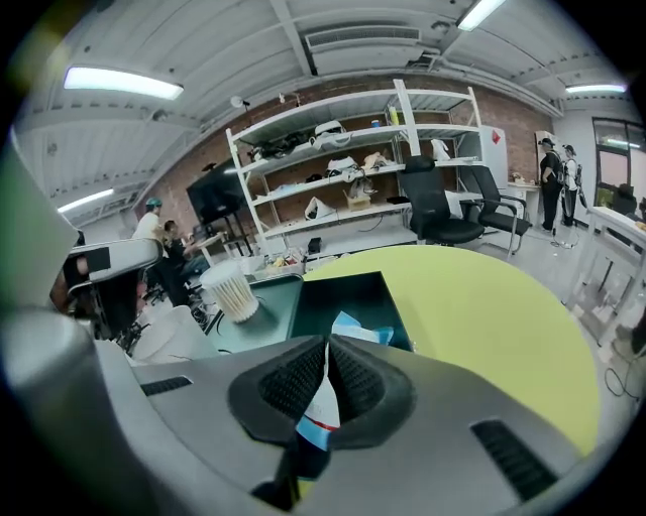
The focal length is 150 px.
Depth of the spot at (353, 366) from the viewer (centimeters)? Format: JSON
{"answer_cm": 8.4}

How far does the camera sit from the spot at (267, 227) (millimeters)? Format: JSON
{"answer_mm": 2130}

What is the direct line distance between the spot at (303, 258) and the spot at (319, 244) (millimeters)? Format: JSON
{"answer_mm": 327}

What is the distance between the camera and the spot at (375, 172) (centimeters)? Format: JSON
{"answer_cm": 150.5}

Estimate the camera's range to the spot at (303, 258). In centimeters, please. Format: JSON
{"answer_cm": 185.6}

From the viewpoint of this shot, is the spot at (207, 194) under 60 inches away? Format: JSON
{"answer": false}

